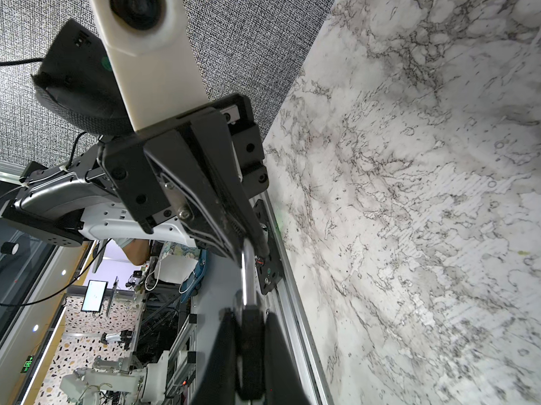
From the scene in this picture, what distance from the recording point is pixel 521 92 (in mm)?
198

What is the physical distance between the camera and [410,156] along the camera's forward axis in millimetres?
265

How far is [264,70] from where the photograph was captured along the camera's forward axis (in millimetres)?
599

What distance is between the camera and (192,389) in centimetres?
66.4

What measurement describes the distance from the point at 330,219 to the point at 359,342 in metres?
0.147

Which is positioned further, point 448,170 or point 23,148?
point 23,148

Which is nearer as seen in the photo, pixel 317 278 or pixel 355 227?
pixel 355 227

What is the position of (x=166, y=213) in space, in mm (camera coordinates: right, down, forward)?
(-77, 8, 167)

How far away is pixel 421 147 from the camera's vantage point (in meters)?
0.258

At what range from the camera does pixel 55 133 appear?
0.561 meters

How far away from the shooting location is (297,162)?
0.466 metres

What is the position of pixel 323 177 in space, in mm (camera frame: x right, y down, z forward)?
(84, -40, 388)

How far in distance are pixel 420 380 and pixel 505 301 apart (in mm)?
91

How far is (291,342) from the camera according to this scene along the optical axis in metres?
0.361

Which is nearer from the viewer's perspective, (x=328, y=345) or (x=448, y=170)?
(x=448, y=170)

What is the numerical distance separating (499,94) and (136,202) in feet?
0.984

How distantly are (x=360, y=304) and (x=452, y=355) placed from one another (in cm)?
8.9
